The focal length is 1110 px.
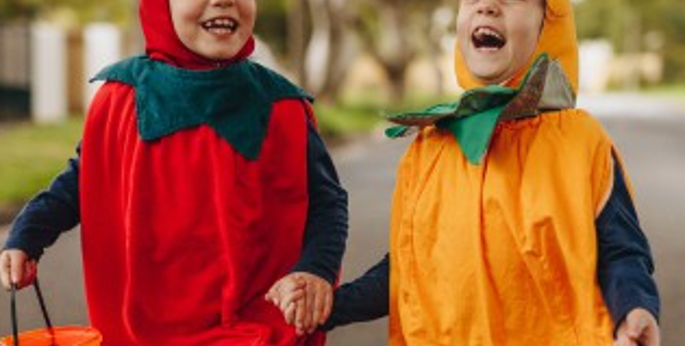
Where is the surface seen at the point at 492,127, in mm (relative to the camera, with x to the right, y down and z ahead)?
(292, -89, 2153)

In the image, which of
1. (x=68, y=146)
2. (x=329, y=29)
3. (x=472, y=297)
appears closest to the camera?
(x=472, y=297)

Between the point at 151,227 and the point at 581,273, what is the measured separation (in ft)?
3.09

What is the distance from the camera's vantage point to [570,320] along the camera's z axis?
2.21 m

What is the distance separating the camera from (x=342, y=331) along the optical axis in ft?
20.3

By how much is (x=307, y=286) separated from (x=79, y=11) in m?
44.2

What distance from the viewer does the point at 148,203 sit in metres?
2.47

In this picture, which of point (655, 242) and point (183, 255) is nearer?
point (183, 255)

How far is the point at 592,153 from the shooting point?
2202 millimetres

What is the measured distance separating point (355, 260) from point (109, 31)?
18740 millimetres

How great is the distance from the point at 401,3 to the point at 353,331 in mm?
28003

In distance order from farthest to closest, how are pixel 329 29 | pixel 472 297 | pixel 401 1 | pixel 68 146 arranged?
pixel 401 1
pixel 329 29
pixel 68 146
pixel 472 297

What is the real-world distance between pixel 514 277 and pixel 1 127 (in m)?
20.2

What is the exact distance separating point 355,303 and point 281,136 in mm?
419

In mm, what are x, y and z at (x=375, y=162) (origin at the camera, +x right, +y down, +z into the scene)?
(499, -165, 16922)

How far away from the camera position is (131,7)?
56.3 ft

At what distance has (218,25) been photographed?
2484 mm

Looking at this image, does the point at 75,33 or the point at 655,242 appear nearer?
the point at 655,242

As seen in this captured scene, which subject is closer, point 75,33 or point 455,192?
point 455,192

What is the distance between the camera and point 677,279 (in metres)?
7.72

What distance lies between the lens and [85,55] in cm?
2597

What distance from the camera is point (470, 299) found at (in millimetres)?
2228

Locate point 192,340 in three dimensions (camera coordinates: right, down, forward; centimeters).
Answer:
(-33, 37, 245)
